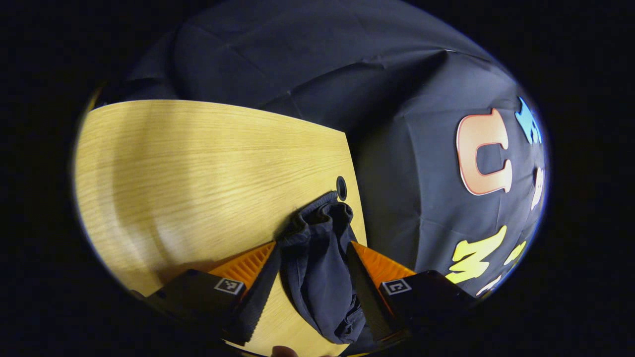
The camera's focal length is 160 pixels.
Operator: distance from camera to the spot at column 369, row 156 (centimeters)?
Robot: The camera is 43.6 centimeters from the spot at column 369, row 156.
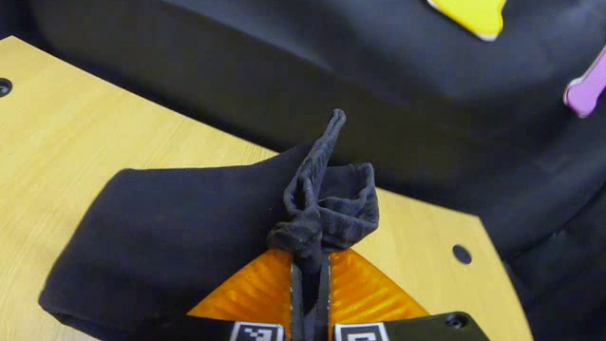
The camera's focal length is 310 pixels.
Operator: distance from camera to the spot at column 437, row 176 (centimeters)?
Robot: The camera is 56.8 centimeters from the spot at column 437, row 176.
